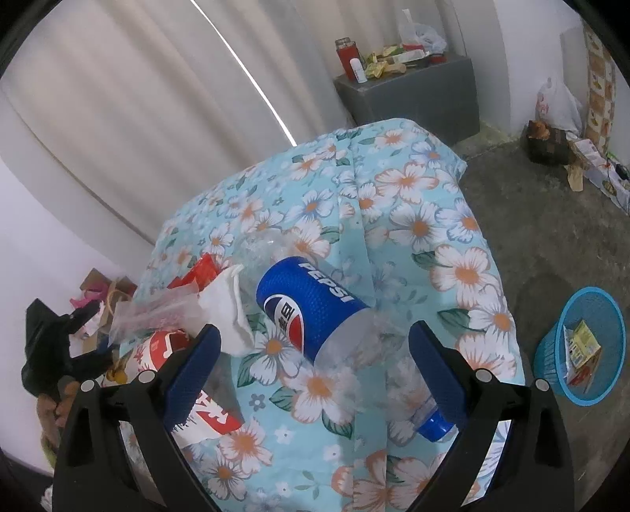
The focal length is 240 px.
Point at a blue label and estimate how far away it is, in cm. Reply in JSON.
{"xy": [302, 301], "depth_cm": 16.7}
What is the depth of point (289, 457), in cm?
15.6
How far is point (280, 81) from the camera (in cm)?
78.6
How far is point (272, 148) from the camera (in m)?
1.022
